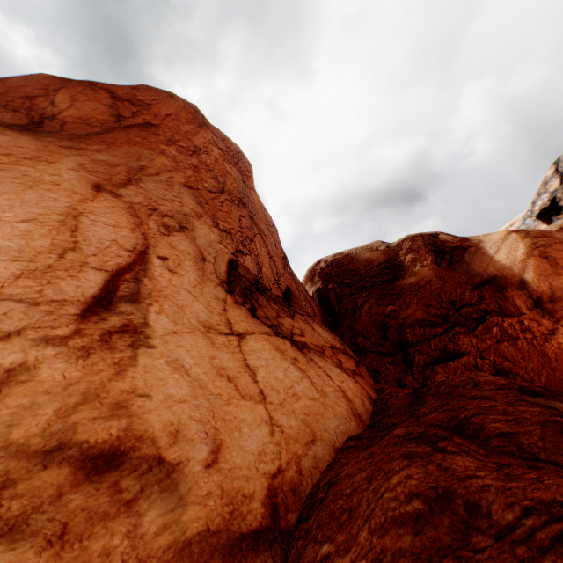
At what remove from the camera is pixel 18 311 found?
4090 mm

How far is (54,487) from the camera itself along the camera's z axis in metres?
3.23

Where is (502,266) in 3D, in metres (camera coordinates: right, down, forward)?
(11.96, -0.83, 15.22)

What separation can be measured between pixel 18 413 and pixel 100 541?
5.74 ft

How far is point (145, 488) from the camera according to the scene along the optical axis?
3.45 metres

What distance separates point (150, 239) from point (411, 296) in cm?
1488

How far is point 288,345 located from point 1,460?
194 inches

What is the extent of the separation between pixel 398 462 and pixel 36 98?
1268cm

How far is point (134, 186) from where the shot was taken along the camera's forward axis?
23.6 ft

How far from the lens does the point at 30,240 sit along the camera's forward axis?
481cm

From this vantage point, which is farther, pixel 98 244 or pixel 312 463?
pixel 98 244

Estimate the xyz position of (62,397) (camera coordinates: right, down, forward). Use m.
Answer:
(-2.83, 1.50, 3.64)

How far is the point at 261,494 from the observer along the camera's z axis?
4012 mm

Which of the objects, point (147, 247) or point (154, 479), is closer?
point (154, 479)

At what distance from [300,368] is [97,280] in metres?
4.33

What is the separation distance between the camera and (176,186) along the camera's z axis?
832cm

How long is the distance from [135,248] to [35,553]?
462 cm

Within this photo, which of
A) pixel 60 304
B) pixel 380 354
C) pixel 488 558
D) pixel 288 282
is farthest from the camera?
pixel 380 354

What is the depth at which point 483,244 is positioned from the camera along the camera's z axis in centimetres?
1670

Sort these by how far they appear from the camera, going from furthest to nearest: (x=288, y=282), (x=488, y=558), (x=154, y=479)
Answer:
(x=288, y=282) > (x=154, y=479) > (x=488, y=558)

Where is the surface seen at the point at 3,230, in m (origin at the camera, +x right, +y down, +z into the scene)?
(-4.64, -0.86, 4.71)

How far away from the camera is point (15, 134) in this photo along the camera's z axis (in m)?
6.89

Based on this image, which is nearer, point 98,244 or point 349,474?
point 349,474
